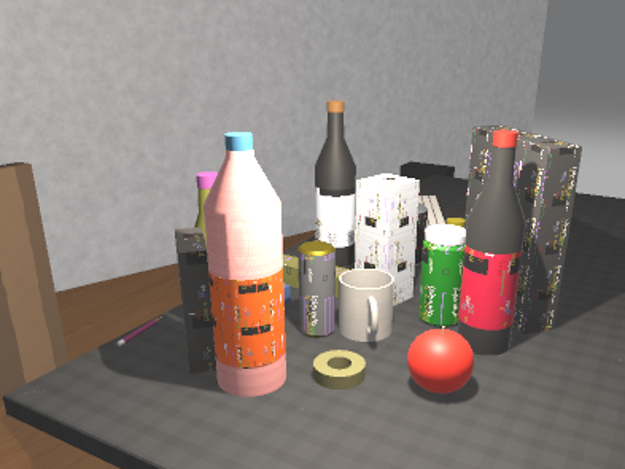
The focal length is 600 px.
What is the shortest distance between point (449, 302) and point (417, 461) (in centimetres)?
31.8

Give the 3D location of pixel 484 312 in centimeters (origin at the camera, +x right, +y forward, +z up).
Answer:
(23.3, 79.9, -10.6)

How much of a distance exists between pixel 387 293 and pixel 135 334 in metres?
0.37

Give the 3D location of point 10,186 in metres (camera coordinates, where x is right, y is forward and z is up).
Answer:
(-1.088, 2.255, 0.167)

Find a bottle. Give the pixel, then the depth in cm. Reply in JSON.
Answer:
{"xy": [336, 189], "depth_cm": 109.6}

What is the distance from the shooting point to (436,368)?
695mm

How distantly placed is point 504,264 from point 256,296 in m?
0.33

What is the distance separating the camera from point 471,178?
990 mm

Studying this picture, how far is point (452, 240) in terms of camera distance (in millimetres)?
855

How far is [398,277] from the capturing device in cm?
96.4

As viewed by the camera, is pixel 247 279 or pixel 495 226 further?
pixel 495 226

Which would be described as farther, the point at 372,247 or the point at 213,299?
the point at 372,247

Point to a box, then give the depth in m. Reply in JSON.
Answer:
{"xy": [388, 229], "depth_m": 0.918}

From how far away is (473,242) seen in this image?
2.582ft

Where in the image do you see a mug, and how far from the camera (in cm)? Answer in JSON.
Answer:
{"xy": [366, 304], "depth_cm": 84.2}

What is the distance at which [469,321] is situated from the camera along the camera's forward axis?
32.13 inches

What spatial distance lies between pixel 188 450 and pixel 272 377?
14.1 cm

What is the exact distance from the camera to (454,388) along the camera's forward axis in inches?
27.84

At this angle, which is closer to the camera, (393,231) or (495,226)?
(495,226)

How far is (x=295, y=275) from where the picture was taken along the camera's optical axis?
104.3 cm
